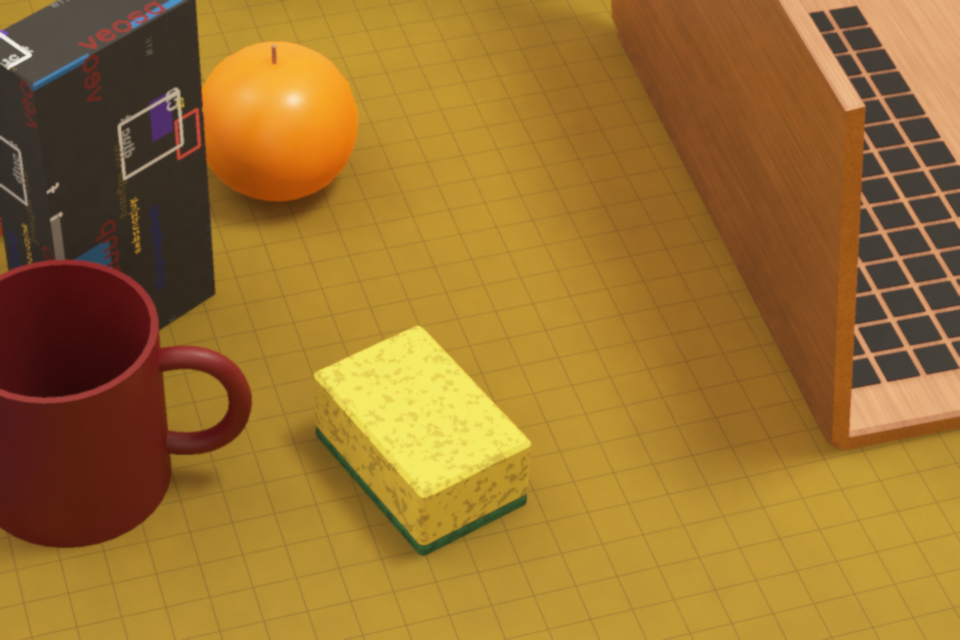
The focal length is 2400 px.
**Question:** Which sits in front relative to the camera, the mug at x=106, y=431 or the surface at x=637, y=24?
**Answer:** Measured from the camera, the closer of the mug at x=106, y=431 and the surface at x=637, y=24 is the mug at x=106, y=431.

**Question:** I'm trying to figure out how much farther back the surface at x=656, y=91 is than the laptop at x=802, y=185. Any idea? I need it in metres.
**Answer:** Behind the laptop at x=802, y=185, at a greater camera distance, sits the surface at x=656, y=91, by 0.213 meters.

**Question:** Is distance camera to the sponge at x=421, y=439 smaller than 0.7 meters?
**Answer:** no

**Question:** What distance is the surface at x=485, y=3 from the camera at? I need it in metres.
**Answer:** The surface at x=485, y=3 is at a depth of 1.286 meters.

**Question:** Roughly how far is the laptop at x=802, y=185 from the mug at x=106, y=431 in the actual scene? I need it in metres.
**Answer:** Taking depth into account, the laptop at x=802, y=185 and the mug at x=106, y=431 are 0.303 meters apart.

